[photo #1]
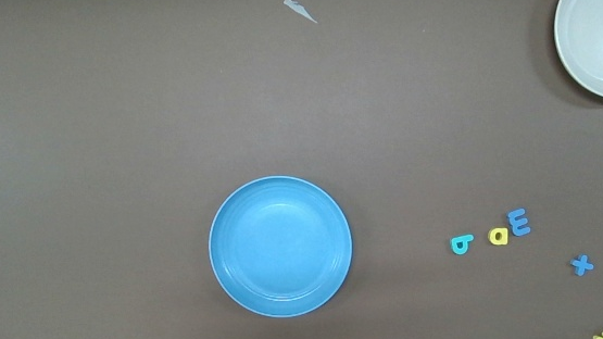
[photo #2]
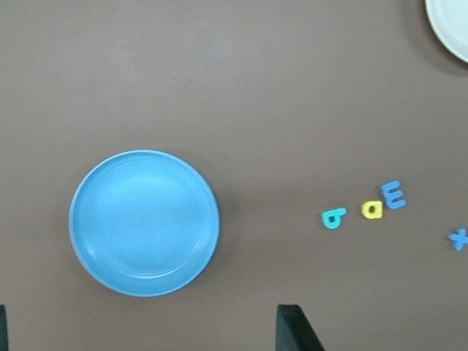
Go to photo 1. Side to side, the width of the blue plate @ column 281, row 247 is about 8 inches.
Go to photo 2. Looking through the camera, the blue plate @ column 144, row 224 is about 24 inches away.
